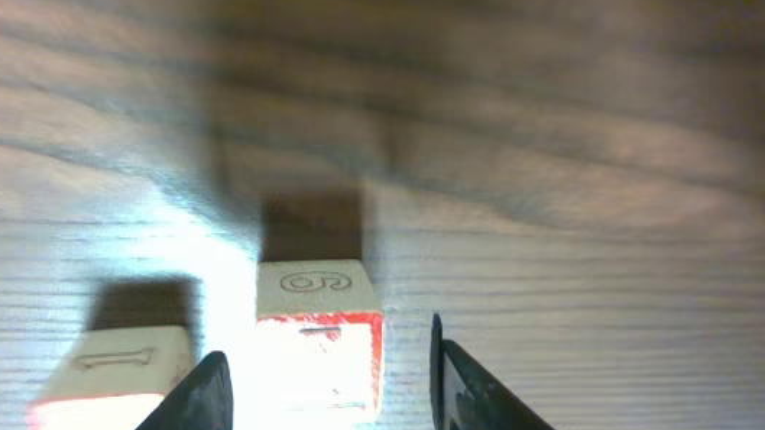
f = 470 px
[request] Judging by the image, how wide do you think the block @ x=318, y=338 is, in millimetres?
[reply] 28
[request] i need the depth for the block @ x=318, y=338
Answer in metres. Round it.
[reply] 0.10
